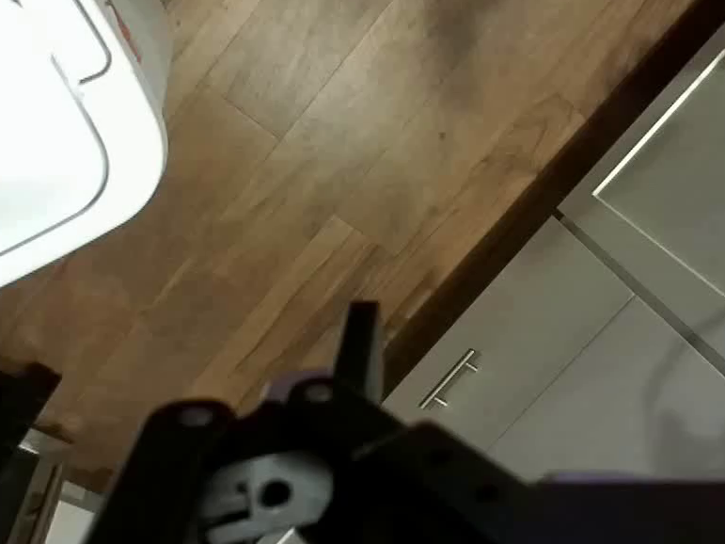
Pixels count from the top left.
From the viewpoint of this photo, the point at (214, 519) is 4 in away.
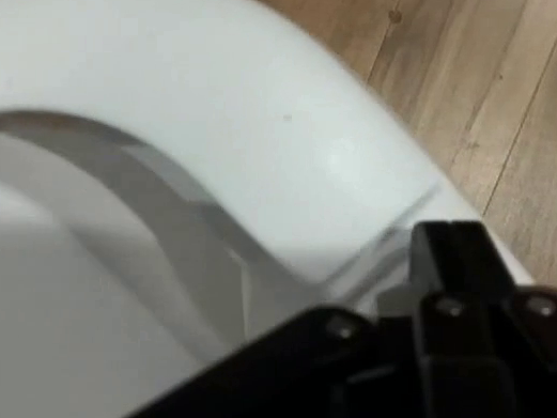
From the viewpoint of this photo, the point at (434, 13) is 29 in away.
